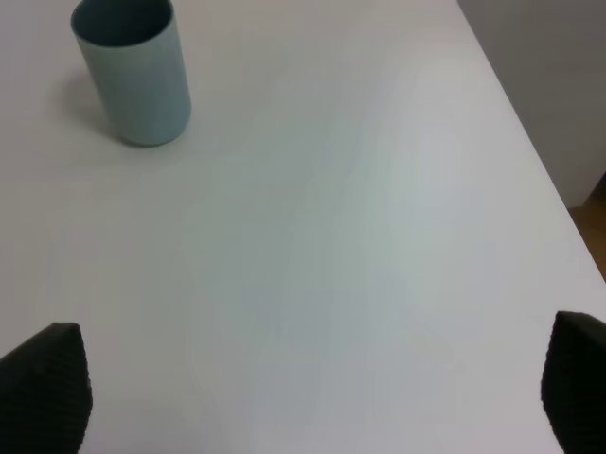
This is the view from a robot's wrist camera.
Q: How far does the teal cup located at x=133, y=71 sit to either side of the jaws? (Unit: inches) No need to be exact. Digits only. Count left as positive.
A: 4
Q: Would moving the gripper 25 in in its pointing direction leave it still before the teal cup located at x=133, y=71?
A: No
